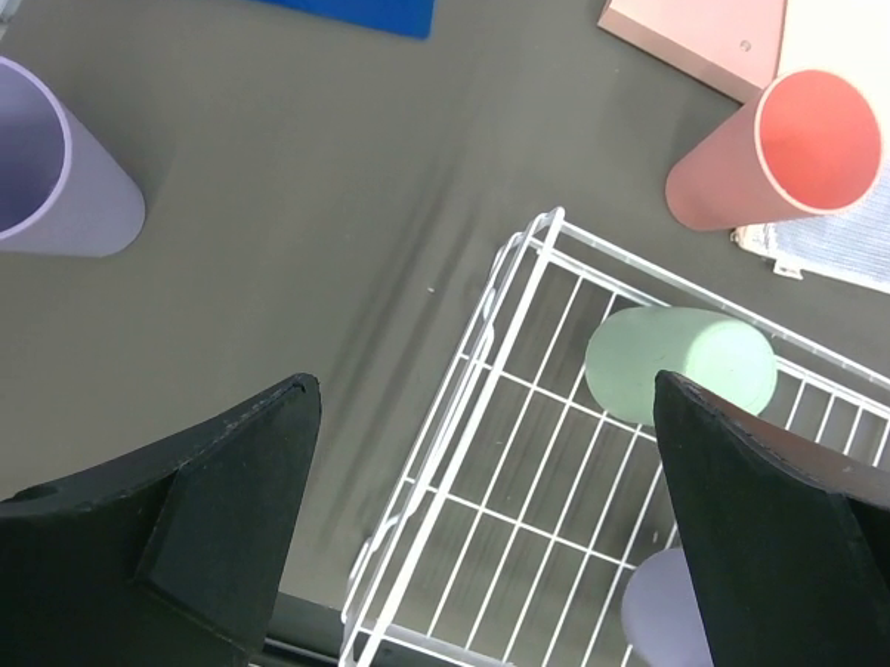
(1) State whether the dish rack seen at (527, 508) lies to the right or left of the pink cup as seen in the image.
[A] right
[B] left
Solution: B
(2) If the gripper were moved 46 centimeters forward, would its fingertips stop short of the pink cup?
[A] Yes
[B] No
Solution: B
